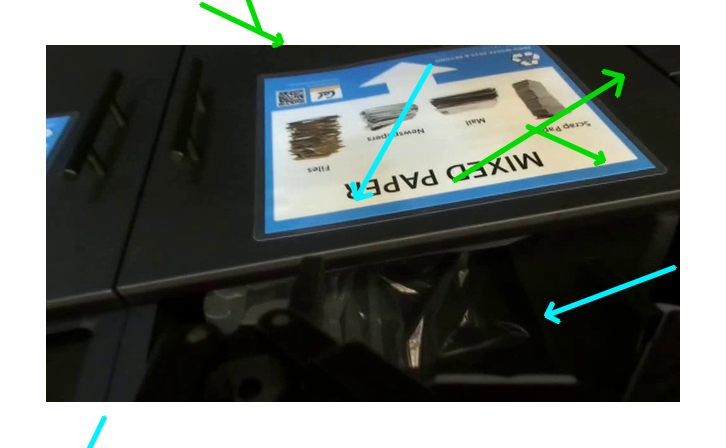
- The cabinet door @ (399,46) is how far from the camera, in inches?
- 19.5 in
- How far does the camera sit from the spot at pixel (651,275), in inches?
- 16.3 in
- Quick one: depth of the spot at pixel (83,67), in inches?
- 21.0 in
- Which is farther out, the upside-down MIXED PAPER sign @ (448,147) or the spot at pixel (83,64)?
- the spot at pixel (83,64)
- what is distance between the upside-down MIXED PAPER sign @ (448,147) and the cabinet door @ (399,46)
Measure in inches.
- 7.3 in
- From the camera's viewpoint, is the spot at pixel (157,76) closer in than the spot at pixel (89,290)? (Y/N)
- N
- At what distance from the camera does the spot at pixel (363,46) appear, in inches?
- 19.9 in
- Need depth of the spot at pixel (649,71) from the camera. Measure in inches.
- 16.5 in
